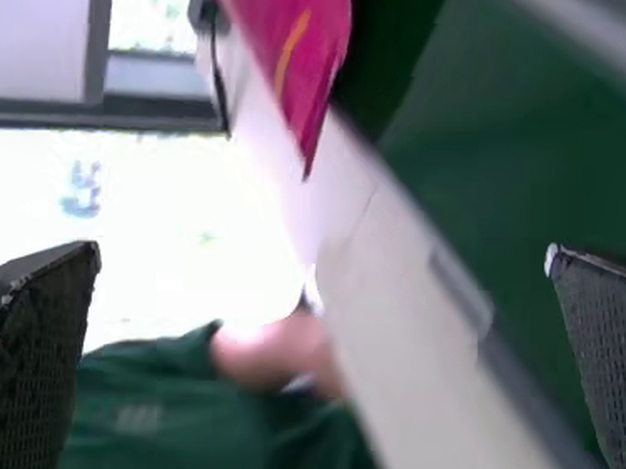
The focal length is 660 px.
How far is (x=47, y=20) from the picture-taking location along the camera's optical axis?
2.905 feet

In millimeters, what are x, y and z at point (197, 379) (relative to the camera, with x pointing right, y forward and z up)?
(-150, 849, -188)

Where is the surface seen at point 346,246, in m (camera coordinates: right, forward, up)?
(0.022, 0.448, -0.008)

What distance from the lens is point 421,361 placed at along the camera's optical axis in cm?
37.4

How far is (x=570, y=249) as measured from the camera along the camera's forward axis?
100mm

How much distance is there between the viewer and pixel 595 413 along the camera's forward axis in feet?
0.314

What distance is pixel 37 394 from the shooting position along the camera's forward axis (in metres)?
0.075

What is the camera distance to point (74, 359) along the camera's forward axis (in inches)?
3.49

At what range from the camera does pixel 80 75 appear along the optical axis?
960 mm

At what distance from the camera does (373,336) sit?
42.4cm

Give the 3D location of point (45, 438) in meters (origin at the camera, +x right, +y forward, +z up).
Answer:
(-0.032, 0.077, -0.024)

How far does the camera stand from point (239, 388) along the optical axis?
842mm
